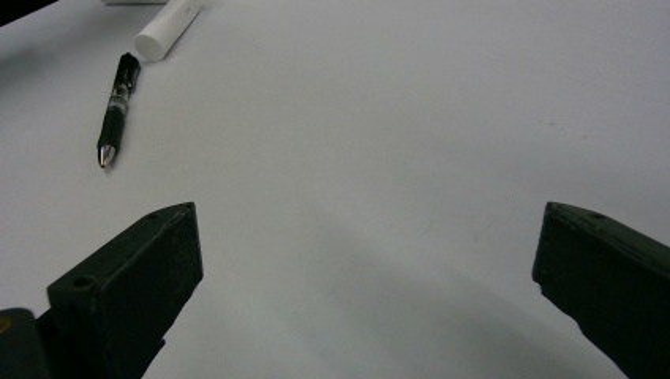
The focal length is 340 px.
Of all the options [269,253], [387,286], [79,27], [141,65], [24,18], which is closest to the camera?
[387,286]

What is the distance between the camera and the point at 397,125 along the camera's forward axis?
18.6 cm

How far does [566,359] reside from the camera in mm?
106

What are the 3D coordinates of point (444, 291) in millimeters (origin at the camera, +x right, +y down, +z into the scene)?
(41, 38, 127)

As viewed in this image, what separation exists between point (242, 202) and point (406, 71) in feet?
0.419

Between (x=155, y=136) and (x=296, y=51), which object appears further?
(x=296, y=51)

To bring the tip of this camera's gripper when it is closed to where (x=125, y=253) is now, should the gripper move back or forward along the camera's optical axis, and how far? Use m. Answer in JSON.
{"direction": "back", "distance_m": 0.047}

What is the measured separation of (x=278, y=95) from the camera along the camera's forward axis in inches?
8.91

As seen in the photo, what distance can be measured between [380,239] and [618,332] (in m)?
0.088

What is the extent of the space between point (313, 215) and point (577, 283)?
0.107 m

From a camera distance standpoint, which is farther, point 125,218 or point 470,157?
point 125,218

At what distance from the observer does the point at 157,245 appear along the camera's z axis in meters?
0.071

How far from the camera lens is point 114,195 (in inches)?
7.86

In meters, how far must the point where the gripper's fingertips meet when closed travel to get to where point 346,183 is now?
0.057

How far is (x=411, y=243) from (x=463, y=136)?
66 millimetres

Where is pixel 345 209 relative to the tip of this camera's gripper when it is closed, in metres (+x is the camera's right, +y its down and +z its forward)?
(-0.004, 0.003, 0.047)

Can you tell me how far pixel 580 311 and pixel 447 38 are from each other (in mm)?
199

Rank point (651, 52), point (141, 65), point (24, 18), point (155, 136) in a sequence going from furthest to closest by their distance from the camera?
point (24, 18) → point (141, 65) → point (155, 136) → point (651, 52)

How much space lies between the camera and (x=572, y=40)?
20.0cm

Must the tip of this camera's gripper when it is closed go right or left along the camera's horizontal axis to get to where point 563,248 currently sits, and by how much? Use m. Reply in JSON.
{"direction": "right", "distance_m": 0.043}

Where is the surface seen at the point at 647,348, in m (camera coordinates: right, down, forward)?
(0.056, 0.029, 0.062)

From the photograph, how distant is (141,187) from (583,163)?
8.91 inches

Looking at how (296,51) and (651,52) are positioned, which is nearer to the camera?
(651,52)

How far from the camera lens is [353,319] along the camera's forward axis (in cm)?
12.8

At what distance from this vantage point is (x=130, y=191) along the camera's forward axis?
0.198 metres

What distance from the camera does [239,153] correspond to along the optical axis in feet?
0.652

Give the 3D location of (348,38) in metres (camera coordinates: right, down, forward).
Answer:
(0.010, -0.111, 0.253)
